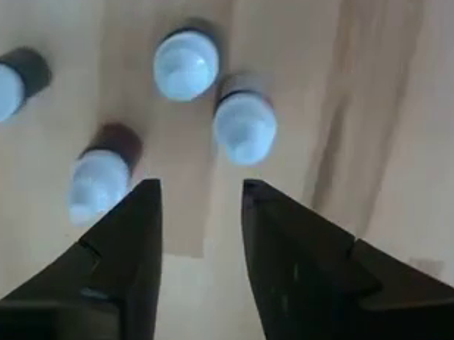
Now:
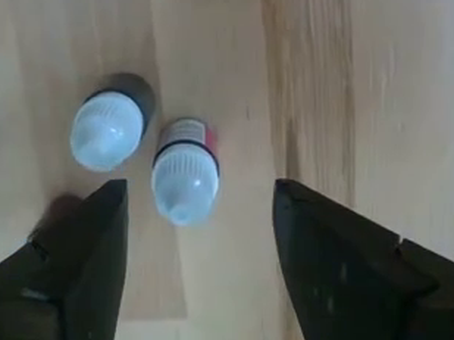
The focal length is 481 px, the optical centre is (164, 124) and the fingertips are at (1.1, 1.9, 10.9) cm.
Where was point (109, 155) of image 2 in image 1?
[191, 86]
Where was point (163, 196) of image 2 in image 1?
[230, 135]
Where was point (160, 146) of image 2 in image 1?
[225, 92]
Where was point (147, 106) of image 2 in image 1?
[218, 54]
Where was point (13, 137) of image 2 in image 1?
[81, 59]
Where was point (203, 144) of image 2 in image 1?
[266, 98]
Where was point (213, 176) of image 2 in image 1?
[272, 128]
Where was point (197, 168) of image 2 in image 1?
[262, 117]
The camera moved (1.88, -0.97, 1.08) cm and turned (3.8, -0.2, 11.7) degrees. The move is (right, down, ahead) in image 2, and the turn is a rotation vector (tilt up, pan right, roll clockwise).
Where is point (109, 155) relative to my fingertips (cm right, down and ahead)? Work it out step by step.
Same point in image 1: (191, 86)
Lens distortion: small
Without the rotation = (191, 86) rotated by (-3.8, 0.2, -11.7) degrees = (188, 113)
Disparity in x = 188 - 109 = 79 px
Pixels from centre = 188 - 164 = 24 px
Depth = (focal length · move right - pixels from centre · move ahead) / disparity = (481 · 1.88 - 24 · 1.08) / 79 = (904.28 - 25.92) / 79 = 878.36 / 79 = 11.1 cm
Right of the camera = (x - centre x) · depth / focal length = (109 - 164) · 11.1 / 481 = -1.3 cm
Down from the camera = (y - centre y) · depth / focal length = (155 - 124) · 11.1 / 481 = 0.7 cm
Offset = (right, down, depth) - fingertips = (-1.3, 0.7, 11.1) - (1.1, 1.9, 10.9) = (-2.4, -1.2, 0.2) cm
Between the fingers? maybe
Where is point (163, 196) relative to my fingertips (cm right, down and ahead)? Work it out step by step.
Same point in image 1: (230, 135)
Lens distortion: small
Without the rotation = (230, 135) rotated by (-3.8, 0.2, -11.7) degrees = (236, 153)
Disparity in x = 236 - 163 = 73 px
Pixels from centre = 236 - 164 = 72 px
Depth = (focal length · move right - pixels from centre · move ahead) / disparity = (481 · 1.88 - 72 · 1.08) / 73 = (904.28 - 77.76) / 73 = 826.52 / 73 = 11.3 cm
Right of the camera = (x - centre x) · depth / focal length = (163 - 164) · 11.3 / 481 = 0.0 cm
Down from the camera = (y - centre y) · depth / focal length = (196 - 124) · 11.3 / 481 = 1.7 cm
Offset = (right, down, depth) - fingertips = (0.0, 1.7, 11.3) - (1.1, 1.9, 10.9) = (-1.1, -0.2, 0.4) cm
Between the fingers? yes
